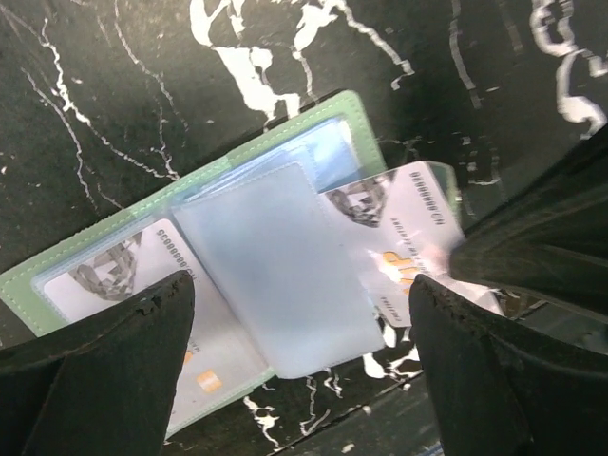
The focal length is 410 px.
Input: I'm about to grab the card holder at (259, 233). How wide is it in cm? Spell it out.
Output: five centimetres
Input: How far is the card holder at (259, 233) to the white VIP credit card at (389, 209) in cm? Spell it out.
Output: five centimetres
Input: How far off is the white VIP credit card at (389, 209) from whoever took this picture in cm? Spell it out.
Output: sixteen centimetres
